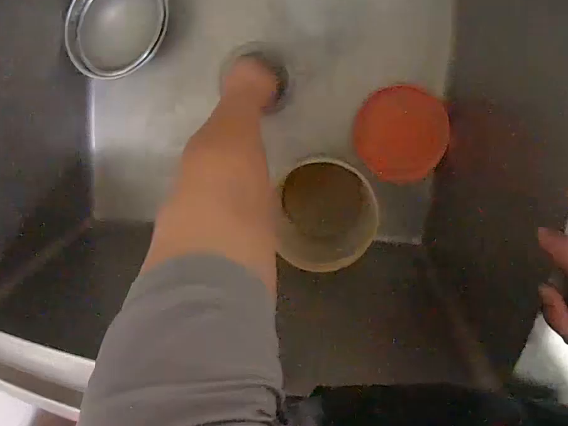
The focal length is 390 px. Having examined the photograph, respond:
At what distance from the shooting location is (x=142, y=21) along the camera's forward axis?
1.583ft

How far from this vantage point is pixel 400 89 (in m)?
0.52

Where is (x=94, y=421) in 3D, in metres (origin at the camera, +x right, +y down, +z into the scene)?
(-0.095, 0.098, 0.151)

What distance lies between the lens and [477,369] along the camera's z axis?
334 millimetres

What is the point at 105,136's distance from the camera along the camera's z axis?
59.3 cm

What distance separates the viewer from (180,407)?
0.15 meters

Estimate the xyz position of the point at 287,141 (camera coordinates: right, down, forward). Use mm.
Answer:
(5, -107, 573)

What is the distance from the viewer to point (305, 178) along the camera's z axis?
51.9 centimetres

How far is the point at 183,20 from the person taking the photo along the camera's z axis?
21.07 inches

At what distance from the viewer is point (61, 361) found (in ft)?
1.01

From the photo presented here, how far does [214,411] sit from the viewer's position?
15.8cm

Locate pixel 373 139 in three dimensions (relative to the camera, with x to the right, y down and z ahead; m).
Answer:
(0.128, -0.106, 0.541)
